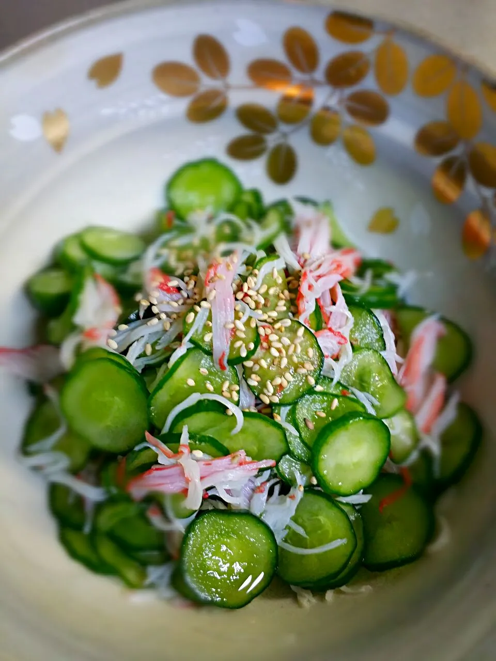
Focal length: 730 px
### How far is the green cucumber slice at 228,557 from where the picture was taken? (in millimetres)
Approximately 185 millimetres.

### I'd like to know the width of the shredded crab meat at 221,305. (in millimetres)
Just about 6 millimetres.

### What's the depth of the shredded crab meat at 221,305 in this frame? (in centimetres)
Somewhere near 19.9 centimetres.

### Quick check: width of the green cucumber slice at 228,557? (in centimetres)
2.5 centimetres wide.

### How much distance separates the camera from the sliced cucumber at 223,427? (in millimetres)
It's 190 millimetres away.

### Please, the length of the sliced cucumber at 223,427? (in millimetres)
29 millimetres.

